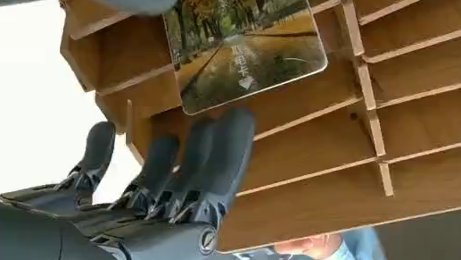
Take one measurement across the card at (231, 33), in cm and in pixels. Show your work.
Physical size ≈ 5.4 cm
Edges: (171, 54), (308, 8)
Size in pixels = √((308 - 171)² + (54 - 8)²) = 145 px
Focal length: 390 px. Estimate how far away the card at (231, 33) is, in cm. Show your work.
Depth = focal length × physical size / size in pixels = 390 × 5.4 / 145 = 14.5 cm
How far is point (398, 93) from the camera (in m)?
0.154
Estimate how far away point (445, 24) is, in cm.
13.5
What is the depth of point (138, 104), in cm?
19.4
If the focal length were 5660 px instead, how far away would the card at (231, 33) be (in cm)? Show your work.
Depth = focal length × physical size / size in pixels = 5660 × 5.4 / 145 = 210.8 cm
